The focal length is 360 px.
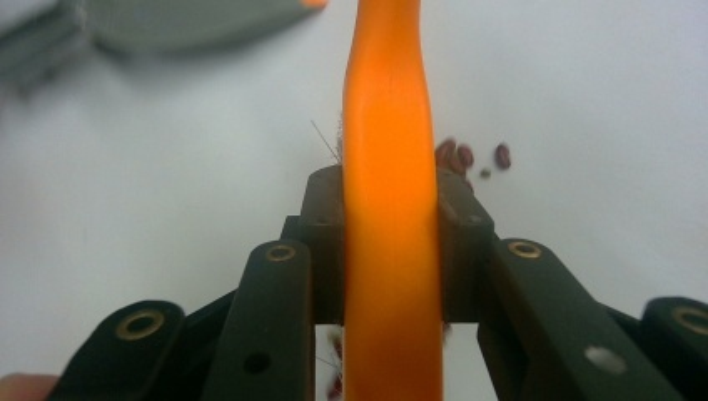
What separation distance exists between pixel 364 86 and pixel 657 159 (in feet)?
0.719

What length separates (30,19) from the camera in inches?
9.54

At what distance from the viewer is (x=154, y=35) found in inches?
10.77

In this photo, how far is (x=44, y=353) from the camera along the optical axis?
0.210 metres

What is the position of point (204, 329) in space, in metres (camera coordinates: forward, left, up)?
(0.065, 0.027, -0.024)

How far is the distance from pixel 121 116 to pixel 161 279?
4.94 inches

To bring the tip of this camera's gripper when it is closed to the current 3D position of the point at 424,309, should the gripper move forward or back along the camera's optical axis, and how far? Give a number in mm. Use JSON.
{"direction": "back", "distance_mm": 37}

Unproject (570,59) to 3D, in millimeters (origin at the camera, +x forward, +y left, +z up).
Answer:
(234, -141, 91)

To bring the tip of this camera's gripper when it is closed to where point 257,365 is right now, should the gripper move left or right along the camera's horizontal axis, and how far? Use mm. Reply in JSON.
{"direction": "left", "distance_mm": 22}

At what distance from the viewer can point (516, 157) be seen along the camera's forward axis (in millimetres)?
217

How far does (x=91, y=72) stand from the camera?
0.272m

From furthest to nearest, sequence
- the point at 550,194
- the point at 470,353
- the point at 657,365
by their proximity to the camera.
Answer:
the point at 550,194, the point at 470,353, the point at 657,365

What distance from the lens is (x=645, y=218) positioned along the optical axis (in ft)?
0.652

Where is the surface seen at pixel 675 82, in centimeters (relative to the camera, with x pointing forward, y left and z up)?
(22.2, -19.8, 7.2)

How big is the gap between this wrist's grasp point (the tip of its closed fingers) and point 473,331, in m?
0.113

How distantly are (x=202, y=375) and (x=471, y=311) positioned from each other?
5.5 centimetres

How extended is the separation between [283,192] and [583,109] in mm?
193

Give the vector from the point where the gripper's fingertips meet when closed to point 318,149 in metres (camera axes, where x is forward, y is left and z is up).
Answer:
(0.119, 0.031, 0.039)

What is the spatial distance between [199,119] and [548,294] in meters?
0.245

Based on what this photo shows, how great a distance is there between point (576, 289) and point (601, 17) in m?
0.262

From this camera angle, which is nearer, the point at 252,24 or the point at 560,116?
the point at 560,116

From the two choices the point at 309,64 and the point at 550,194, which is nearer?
the point at 550,194

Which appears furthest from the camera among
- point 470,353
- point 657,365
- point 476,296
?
point 470,353

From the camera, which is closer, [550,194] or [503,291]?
[503,291]

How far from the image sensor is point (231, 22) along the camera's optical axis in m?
0.268

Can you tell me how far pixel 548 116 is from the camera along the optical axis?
0.223 m

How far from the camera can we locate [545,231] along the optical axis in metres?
0.202
